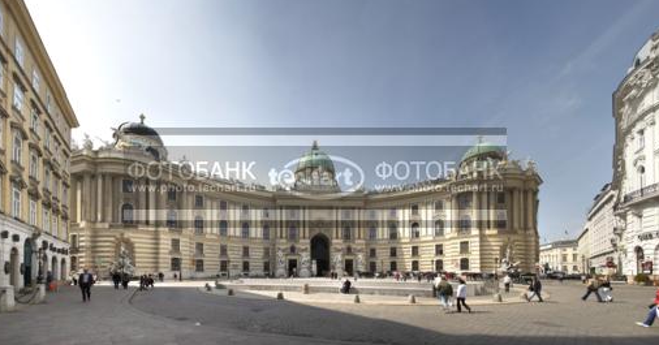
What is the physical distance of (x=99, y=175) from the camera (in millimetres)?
62974

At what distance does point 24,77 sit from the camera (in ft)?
102

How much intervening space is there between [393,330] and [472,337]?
8.71ft

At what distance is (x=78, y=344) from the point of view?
11.7 meters

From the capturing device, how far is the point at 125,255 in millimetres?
58825

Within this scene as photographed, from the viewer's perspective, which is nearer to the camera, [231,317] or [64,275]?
[231,317]

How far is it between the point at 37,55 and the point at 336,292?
30.4 m

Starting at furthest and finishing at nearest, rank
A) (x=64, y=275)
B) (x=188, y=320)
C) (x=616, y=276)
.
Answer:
(x=616, y=276) → (x=64, y=275) → (x=188, y=320)

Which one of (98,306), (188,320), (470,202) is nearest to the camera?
(188,320)

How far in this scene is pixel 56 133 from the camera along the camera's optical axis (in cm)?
4225

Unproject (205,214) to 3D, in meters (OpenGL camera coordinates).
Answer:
(-21.41, -7.17, -76.78)

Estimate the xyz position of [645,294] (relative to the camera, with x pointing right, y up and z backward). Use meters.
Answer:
(22.33, -8.68, -32.59)

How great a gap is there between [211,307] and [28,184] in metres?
18.7

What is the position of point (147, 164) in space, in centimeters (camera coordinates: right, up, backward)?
(-2738, 117, -6704)

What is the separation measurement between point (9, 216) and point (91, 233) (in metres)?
36.4

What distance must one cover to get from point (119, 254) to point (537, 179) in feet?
227

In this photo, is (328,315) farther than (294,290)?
No

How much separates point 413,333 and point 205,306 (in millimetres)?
13543

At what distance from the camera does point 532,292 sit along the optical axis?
29.5 meters

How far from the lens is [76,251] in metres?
58.5

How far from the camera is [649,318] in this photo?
16029mm

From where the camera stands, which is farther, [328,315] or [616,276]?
[616,276]

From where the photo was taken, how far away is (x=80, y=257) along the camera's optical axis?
196 ft
